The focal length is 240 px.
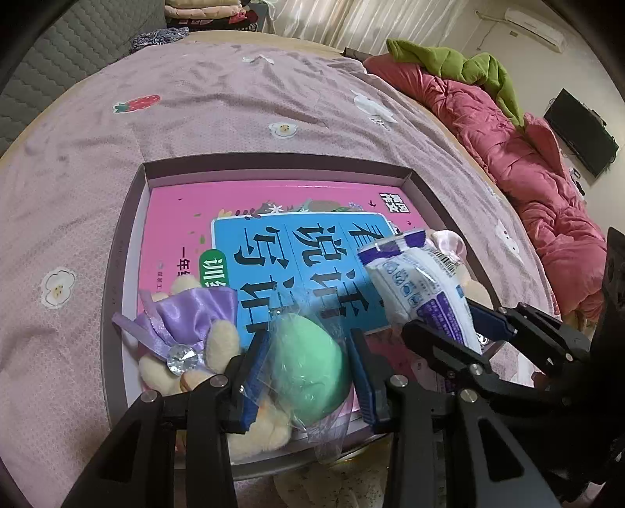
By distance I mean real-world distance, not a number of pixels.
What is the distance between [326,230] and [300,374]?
0.13 metres

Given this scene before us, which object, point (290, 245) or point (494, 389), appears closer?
point (494, 389)

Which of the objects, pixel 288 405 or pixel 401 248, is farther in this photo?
pixel 401 248

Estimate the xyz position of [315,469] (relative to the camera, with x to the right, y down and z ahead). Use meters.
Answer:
(0.003, 0.112, 0.103)

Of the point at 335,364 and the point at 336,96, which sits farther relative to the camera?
the point at 336,96

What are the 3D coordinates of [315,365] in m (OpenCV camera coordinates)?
(0.002, 0.040, 0.100)

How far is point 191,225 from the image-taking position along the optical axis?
16.8 cm

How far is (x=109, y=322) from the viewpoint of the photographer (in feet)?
0.31

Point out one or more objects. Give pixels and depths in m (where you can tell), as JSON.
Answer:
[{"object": "purple satin bow", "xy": [184, 324], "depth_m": 0.100}, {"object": "clear wrapper", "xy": [309, 364]}, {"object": "pink book", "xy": [274, 203], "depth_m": 0.202}, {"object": "tray", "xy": [129, 219], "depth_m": 0.135}, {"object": "red quilt", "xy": [508, 129]}, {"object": "lilac printed sheet", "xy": [234, 98], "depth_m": 0.264}]

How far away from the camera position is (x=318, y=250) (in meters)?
0.19

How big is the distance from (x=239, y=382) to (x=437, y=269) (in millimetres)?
116

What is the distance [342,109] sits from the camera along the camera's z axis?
0.34m

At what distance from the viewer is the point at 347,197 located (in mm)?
235

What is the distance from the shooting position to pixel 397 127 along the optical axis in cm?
37.2

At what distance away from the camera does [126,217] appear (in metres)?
0.13

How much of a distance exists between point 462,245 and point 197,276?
0.729 ft

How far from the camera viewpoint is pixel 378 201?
24.8 centimetres

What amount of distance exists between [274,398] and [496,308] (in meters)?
0.21
